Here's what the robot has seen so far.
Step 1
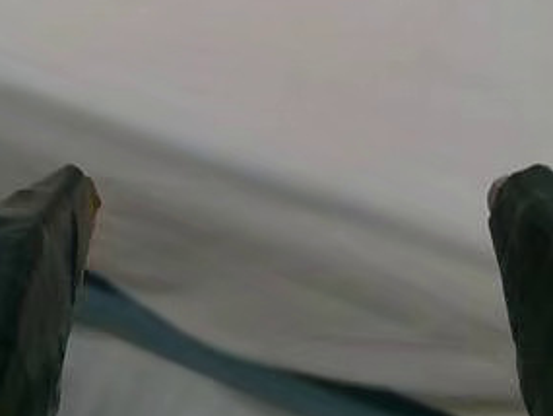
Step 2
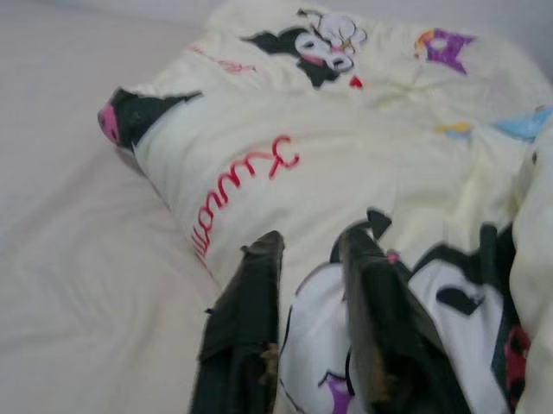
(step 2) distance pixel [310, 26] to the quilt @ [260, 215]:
0.49 m
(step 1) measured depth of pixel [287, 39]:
0.40 m
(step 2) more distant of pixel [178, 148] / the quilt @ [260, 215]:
Pixel [178, 148]
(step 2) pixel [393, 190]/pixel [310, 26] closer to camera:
Pixel [393, 190]
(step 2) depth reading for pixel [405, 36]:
0.60 m
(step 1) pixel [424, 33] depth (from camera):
0.40 m
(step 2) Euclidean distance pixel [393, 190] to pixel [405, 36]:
0.48 m
